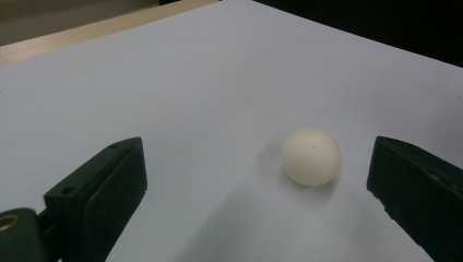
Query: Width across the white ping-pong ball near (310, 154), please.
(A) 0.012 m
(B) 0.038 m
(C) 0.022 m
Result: B
